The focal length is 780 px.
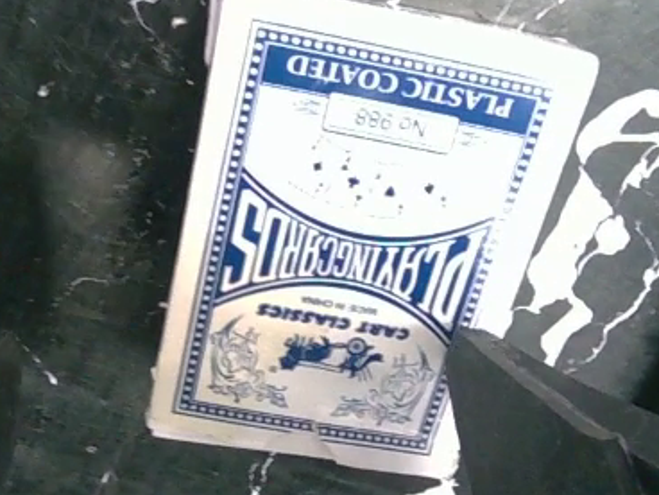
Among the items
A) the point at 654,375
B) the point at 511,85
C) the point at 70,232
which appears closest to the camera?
the point at 511,85

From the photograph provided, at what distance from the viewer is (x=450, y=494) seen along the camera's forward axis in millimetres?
198

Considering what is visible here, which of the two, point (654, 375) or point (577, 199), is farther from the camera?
point (654, 375)

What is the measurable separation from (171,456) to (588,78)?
4.85 inches

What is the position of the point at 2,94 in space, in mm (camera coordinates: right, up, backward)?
(-63, 30, -144)

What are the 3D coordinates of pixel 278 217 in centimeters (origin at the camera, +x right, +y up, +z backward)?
(-1.0, 0.5, -13.9)

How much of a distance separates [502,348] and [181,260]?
0.191ft

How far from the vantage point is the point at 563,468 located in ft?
0.33

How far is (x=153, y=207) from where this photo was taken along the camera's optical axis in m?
0.16

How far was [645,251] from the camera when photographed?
0.574 ft

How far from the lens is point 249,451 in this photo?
186mm

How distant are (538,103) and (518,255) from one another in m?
0.03

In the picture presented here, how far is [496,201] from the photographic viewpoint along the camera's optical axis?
0.469 feet

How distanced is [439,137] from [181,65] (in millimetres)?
50

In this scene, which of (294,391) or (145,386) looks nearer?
(294,391)

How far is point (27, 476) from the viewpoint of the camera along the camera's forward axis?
0.18 meters

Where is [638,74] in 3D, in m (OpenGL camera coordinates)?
(0.060, 0.034, -0.158)

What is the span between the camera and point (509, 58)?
13.3cm

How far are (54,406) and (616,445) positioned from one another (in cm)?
12.9

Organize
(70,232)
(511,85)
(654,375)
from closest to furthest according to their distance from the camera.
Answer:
(511,85) → (70,232) → (654,375)

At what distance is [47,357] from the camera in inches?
6.65

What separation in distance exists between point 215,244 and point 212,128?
0.072 ft
